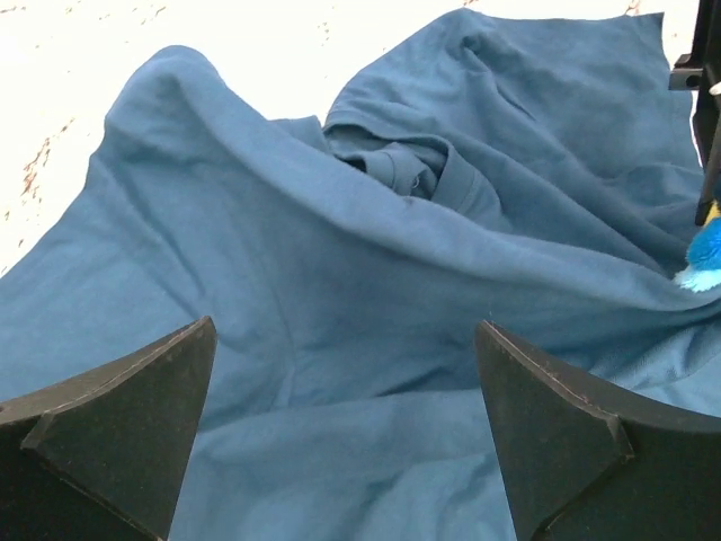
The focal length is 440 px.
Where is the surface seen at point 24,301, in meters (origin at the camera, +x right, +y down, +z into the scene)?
(-0.181, 0.013, 0.232)

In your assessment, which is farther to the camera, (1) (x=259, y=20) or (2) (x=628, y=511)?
(1) (x=259, y=20)

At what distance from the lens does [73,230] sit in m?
0.244

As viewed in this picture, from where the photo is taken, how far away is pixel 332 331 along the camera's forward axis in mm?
270

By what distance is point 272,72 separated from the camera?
296mm

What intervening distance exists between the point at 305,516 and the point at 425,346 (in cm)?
12.0

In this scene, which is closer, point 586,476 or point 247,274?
point 586,476

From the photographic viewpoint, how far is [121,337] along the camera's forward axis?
241 mm

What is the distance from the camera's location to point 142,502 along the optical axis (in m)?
0.100

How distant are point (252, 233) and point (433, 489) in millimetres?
191

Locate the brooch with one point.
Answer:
(704, 254)

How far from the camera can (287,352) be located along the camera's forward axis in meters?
0.260

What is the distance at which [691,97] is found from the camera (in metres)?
0.385

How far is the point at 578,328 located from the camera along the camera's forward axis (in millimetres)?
274

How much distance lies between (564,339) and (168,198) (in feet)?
0.848

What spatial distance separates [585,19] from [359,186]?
0.291m

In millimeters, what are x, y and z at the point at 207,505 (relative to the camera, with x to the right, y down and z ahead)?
(-85, 125, 238)

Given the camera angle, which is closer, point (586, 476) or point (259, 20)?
point (586, 476)
